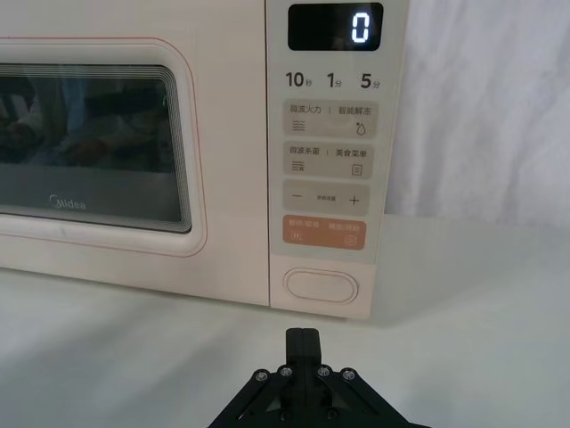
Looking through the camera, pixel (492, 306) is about 0.315 metres away.
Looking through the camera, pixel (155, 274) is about 0.300 metres away.
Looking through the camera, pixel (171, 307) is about 0.307 metres away.
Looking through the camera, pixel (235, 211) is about 0.257 metres away.
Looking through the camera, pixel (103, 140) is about 0.264 metres away.
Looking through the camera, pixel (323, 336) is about 0.278 metres away.
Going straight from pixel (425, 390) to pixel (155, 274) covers 0.226 metres.
